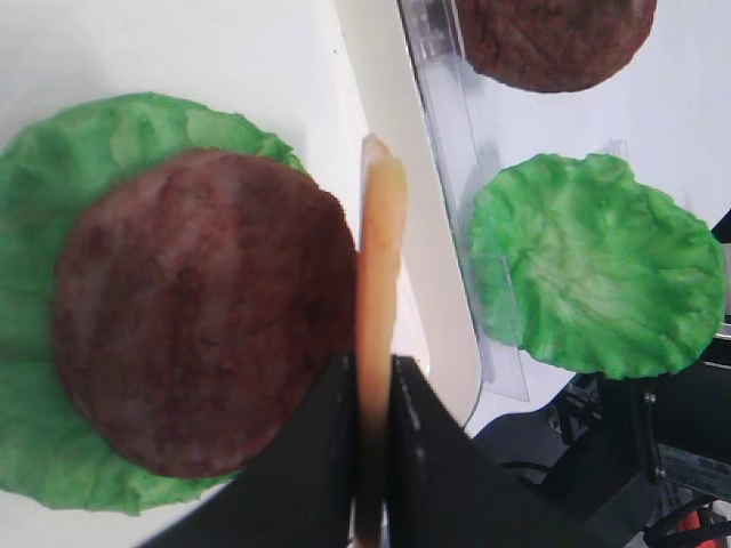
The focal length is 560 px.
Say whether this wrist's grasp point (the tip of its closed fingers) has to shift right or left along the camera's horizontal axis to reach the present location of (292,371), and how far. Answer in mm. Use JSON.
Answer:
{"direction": "left", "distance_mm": 23}

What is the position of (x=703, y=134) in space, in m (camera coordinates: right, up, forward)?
(0.276, 0.094, 0.463)

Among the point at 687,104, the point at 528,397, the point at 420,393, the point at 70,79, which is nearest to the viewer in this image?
the point at 420,393

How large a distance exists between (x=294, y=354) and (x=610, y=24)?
160 millimetres

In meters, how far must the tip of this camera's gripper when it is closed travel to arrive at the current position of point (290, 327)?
0.051

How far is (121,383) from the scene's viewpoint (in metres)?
0.136

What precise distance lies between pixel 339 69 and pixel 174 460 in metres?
0.149

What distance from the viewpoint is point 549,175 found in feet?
0.824

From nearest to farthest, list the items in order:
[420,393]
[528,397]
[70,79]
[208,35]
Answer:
1. [420,393]
2. [70,79]
3. [208,35]
4. [528,397]

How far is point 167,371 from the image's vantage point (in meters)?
0.143

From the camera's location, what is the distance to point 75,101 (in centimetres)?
16.0

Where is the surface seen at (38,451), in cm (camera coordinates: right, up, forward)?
(-8.4, -5.2, 14.4)

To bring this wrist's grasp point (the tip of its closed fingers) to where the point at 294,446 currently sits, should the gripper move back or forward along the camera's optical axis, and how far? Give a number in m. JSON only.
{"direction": "back", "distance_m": 0.040}

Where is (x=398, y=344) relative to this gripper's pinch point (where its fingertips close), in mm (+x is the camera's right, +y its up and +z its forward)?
(13, -15, 134)

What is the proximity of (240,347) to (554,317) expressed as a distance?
182 mm

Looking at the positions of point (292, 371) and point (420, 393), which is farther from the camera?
point (292, 371)

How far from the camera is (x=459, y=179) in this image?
0.250 m

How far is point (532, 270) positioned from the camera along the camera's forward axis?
0.277 metres

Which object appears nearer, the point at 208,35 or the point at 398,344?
the point at 208,35

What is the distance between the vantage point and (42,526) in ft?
0.541

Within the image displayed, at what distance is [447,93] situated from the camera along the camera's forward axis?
24.3 centimetres

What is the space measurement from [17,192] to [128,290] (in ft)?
0.115

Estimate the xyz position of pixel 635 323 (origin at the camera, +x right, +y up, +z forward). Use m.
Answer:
(0.124, -0.035, 0.261)

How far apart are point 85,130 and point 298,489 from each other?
4.41 inches

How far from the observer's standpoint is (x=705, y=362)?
425mm

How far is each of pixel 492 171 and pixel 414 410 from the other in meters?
0.219

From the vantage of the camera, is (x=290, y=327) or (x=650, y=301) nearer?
(x=290, y=327)
